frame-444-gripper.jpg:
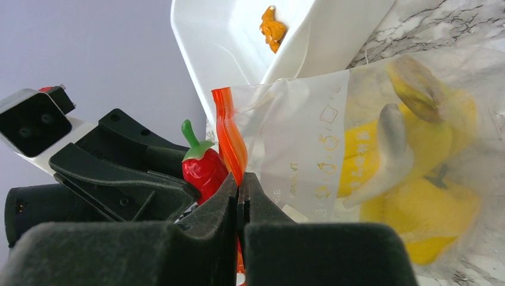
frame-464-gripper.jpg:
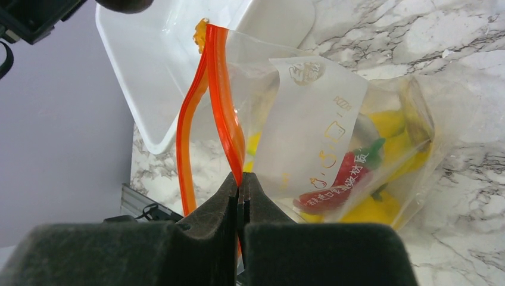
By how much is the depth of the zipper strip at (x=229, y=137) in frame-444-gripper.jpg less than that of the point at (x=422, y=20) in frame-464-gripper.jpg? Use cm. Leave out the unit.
14.1
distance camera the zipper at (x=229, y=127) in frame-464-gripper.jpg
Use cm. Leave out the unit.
13.1
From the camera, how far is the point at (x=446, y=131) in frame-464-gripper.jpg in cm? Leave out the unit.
25.6
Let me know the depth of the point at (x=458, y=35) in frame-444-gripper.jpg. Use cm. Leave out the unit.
26.0
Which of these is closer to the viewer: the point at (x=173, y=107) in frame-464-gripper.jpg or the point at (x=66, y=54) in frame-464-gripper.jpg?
point at (x=173, y=107) in frame-464-gripper.jpg
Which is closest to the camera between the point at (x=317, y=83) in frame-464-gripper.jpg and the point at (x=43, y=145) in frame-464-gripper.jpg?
point at (x=317, y=83) in frame-464-gripper.jpg
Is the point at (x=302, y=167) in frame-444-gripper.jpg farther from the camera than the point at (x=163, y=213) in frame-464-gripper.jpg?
no
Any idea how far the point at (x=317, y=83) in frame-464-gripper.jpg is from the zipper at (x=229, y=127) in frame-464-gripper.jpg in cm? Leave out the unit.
8.0
